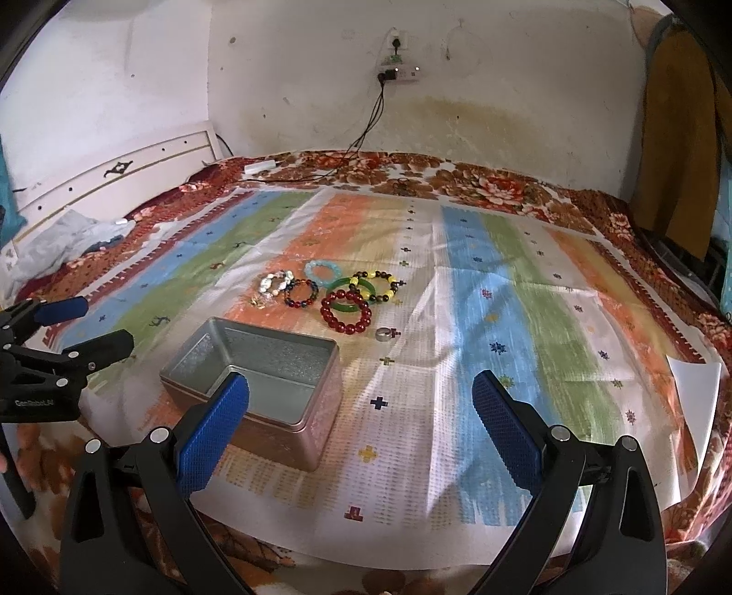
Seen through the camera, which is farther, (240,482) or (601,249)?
(601,249)

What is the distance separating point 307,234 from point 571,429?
0.58 metres

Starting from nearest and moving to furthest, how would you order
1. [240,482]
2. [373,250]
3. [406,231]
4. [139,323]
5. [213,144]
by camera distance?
[240,482] < [139,323] < [373,250] < [406,231] < [213,144]

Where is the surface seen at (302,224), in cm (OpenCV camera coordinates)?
(-14.7, -17.4, 62.9)

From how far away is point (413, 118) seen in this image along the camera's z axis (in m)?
0.95

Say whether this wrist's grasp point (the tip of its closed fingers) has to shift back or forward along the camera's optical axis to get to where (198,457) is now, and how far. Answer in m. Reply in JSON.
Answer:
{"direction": "back", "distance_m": 0.065}

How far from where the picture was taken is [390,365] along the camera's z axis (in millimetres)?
295

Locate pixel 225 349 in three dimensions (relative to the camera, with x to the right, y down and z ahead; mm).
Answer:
(-150, 53, 273)

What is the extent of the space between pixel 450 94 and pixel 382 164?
16.43 inches

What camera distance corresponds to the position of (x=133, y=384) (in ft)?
0.78

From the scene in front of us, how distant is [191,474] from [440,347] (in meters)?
0.30

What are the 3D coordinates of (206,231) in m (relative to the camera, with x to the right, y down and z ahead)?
(-0.393, -0.170, 0.604)

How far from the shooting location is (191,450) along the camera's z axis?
61 mm

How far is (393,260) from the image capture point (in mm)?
496

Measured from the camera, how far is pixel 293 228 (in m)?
0.61

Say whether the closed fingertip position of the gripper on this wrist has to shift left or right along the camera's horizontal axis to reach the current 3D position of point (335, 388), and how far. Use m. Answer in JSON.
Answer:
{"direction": "left", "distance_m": 0.026}

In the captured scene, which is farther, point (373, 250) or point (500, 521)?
point (373, 250)

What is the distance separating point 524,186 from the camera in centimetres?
87.1

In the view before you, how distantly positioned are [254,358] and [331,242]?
336mm

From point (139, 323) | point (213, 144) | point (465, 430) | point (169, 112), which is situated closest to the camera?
point (465, 430)

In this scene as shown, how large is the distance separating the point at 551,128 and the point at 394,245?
0.96 m

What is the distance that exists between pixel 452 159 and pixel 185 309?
1.08 meters

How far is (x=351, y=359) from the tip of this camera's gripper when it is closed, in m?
0.18

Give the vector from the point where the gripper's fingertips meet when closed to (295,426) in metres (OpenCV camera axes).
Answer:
(-0.045, 0.044, 0.033)

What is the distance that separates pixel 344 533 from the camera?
0.15 metres

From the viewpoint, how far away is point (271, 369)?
272 millimetres

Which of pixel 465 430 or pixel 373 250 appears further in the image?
pixel 373 250
